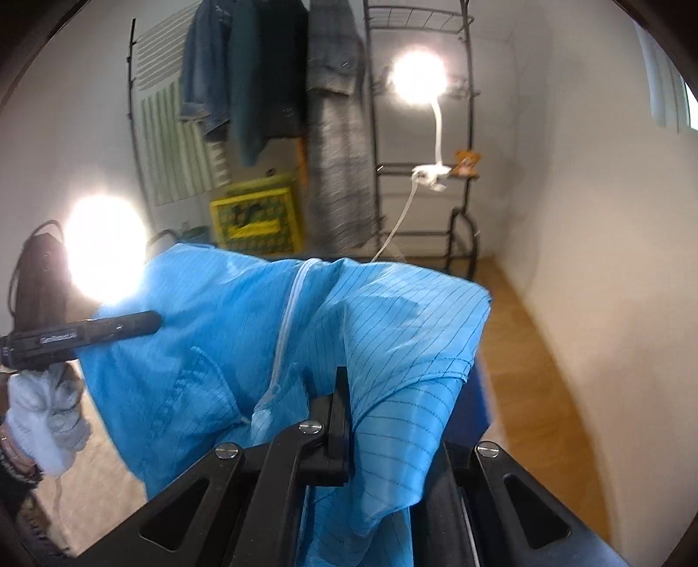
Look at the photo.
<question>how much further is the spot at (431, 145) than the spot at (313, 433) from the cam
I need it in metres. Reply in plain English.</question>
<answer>I'd say 0.941 meters.</answer>
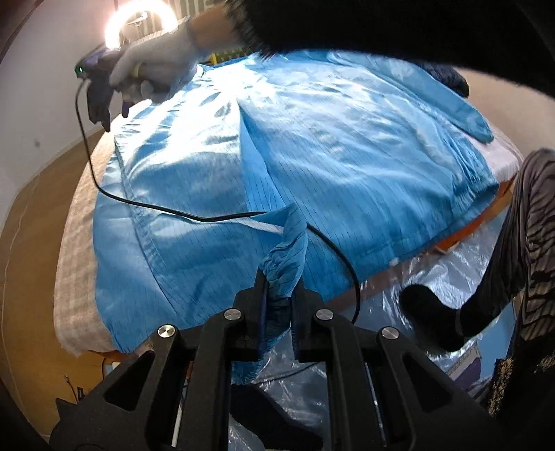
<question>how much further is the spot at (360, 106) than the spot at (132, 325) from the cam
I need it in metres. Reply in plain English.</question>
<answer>I'd say 0.168 meters.</answer>
